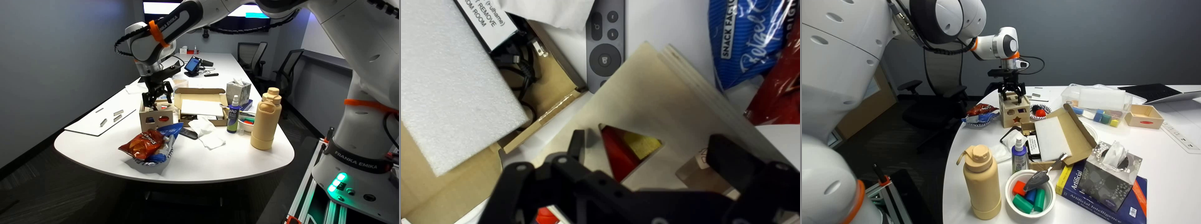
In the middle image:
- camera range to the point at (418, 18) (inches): 10.1
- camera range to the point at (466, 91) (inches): 10.1
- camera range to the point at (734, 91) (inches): 9.8
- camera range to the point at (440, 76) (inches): 10.0
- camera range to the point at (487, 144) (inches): 10.1
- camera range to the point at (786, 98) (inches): 7.9
